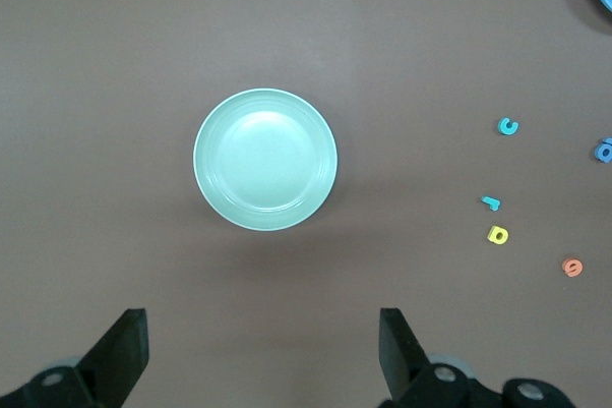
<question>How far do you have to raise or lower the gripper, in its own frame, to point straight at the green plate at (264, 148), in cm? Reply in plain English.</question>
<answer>In the tool frame, the vertical correction needed to align with the green plate at (264, 148) is 5.6 centimeters up.</answer>
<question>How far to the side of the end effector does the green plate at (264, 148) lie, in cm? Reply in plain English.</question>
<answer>The arm's lateral step to align the jaws with the green plate at (264, 148) is 2.6 centimeters left.</answer>
